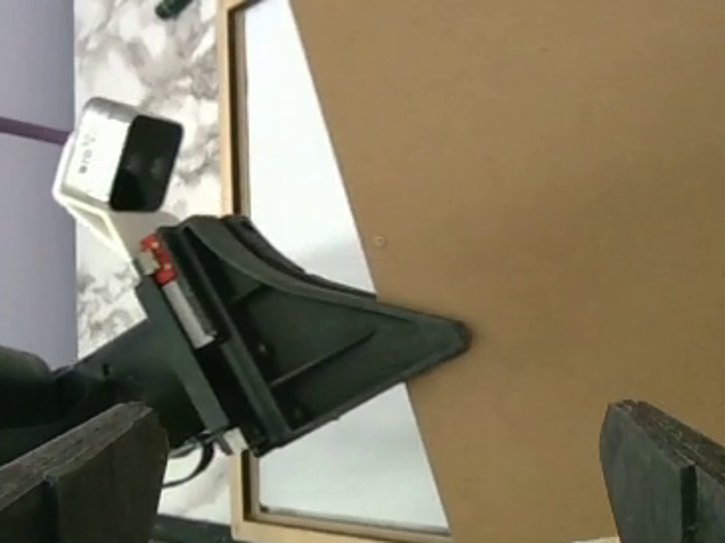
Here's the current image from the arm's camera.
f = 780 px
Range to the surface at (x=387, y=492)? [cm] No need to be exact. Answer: Roughly 52 cm.
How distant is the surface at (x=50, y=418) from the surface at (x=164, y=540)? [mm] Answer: Roughly 426 mm.
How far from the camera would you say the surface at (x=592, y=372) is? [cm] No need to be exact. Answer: Roughly 30 cm.
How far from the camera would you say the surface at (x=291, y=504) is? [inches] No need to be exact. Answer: Roughly 23 in.
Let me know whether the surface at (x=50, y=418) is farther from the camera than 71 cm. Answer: Nope.
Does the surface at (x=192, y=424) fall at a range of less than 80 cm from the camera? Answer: Yep.
